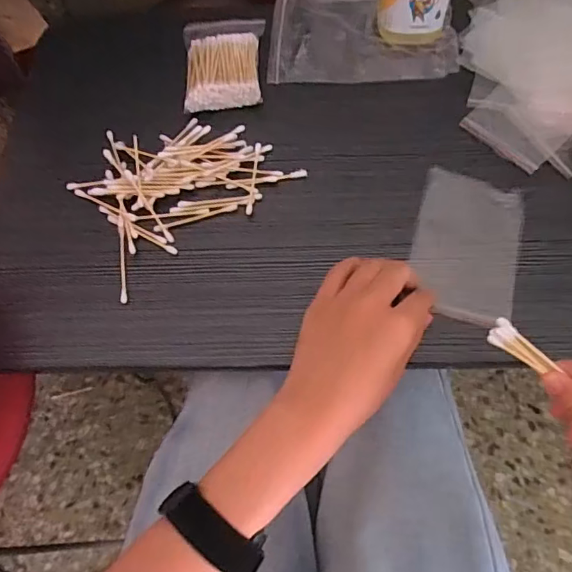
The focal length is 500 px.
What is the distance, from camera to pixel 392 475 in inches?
14.05

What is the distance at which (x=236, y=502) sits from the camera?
27.9 centimetres

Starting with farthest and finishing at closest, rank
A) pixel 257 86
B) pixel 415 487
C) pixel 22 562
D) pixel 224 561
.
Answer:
pixel 22 562, pixel 257 86, pixel 415 487, pixel 224 561

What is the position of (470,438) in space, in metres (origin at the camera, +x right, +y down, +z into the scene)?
(0.297, 0.245, 0.806)

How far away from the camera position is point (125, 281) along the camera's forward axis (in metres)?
0.396

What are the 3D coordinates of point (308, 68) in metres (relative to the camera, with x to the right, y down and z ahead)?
(0.022, -0.208, 0.479)

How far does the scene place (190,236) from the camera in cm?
41.2

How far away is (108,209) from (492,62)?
363mm

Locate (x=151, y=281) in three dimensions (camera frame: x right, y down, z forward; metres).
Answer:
(-0.106, -0.003, 0.397)

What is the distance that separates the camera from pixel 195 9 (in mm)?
1252

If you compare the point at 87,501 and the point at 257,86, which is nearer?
the point at 257,86

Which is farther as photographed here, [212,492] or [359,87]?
[359,87]

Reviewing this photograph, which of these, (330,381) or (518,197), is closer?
(330,381)

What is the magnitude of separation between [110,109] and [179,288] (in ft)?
1.755

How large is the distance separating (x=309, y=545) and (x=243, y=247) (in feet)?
0.788

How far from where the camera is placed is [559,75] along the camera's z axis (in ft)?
1.420

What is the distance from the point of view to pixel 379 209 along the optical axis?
42.0 centimetres

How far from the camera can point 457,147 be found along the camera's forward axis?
1.430ft

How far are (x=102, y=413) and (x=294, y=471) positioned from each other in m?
0.670

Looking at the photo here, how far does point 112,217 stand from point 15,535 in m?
0.656

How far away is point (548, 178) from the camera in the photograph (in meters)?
0.413

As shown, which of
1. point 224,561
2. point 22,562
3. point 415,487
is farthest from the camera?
point 22,562

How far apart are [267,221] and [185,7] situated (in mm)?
1075
